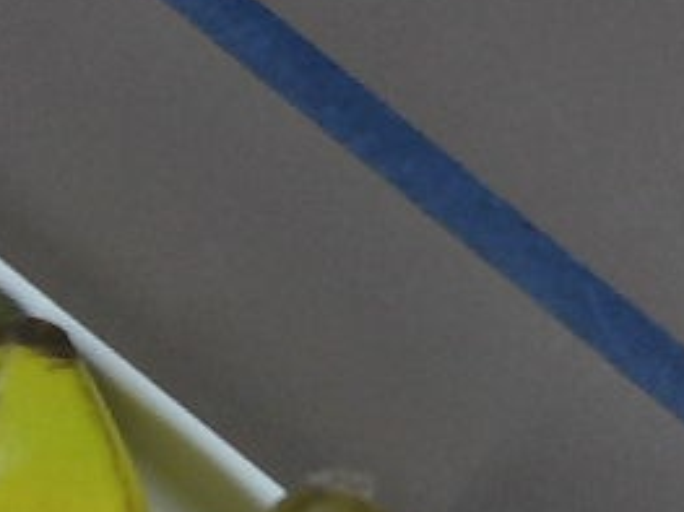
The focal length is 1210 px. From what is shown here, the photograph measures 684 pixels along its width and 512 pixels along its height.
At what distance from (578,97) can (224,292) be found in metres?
0.07

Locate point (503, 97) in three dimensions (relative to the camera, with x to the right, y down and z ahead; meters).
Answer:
(0.025, -0.025, 0.193)

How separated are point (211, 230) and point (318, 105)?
2.6 centimetres

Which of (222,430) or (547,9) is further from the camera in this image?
(547,9)

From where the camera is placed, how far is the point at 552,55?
7.72 inches

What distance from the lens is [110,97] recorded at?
0.18 meters

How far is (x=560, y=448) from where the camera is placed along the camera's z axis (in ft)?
0.61

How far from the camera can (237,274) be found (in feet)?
0.59

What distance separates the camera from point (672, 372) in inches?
7.59

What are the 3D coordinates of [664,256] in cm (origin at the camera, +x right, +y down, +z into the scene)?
(5.0, 0.0, 19.5)

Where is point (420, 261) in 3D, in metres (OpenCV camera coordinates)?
(0.012, 0.001, 0.186)

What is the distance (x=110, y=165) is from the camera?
0.579ft

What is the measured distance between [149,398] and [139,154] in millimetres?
37

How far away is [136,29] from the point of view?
18.1 centimetres

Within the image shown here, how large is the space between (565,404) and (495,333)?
0.01 metres

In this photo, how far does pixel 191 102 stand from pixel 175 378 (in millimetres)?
41

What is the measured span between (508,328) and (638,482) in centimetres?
3.0

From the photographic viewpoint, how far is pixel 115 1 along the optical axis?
0.18 metres

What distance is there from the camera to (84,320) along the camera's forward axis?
0.17m
